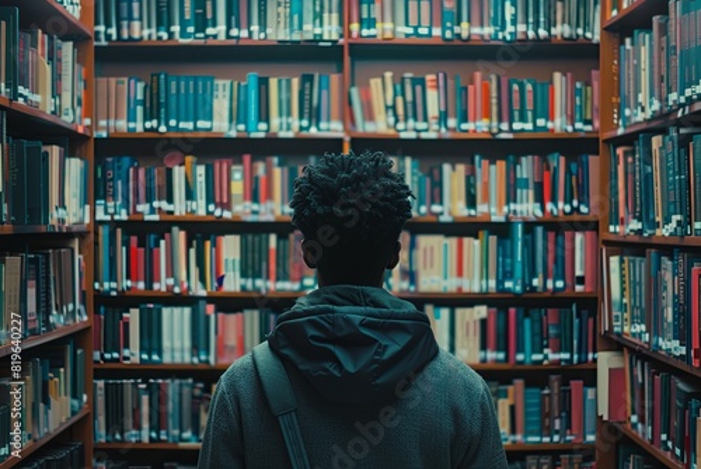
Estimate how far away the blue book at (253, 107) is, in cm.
417.2
